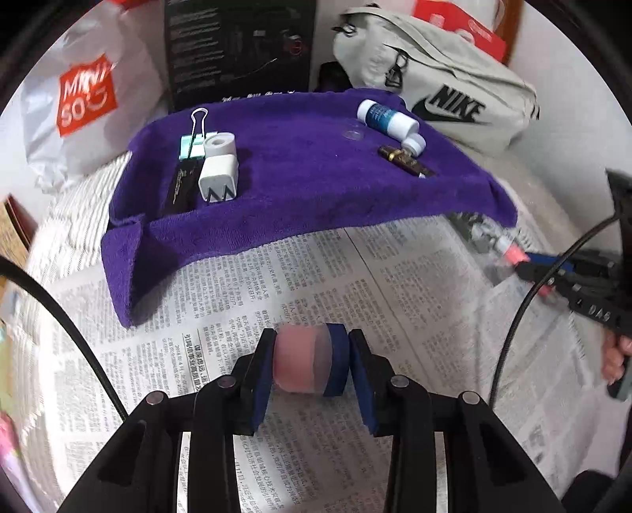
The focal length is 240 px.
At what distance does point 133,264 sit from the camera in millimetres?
106

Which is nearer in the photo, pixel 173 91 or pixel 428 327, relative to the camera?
pixel 428 327

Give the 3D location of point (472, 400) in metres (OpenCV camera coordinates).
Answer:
(0.055, 0.044, 0.062)

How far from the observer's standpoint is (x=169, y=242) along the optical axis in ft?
0.412

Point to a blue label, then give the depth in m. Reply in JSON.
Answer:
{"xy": [386, 118], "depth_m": 0.237}

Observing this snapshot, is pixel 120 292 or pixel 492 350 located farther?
pixel 492 350

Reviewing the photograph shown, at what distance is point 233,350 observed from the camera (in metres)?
0.123

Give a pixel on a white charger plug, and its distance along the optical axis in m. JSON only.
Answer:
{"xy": [217, 179], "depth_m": 0.157}

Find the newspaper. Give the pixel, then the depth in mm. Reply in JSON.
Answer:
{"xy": [277, 300], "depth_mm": 142}

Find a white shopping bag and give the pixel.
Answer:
(84, 98)

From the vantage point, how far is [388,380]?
0.257ft

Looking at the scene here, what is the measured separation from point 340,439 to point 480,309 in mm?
132

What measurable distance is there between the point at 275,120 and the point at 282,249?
0.198m

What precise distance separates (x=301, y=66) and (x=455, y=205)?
0.972 feet

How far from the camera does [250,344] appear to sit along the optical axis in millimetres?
126

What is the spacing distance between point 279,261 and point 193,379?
0.090 m

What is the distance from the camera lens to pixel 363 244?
168 mm

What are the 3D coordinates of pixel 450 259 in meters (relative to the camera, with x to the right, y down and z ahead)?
(0.110, -0.012, 0.170)

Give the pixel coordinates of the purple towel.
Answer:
(307,185)

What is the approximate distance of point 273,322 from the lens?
0.439ft

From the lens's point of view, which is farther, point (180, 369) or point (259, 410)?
point (180, 369)

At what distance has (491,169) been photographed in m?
0.280

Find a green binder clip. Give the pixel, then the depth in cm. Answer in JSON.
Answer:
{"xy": [192, 136], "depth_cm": 19.5}
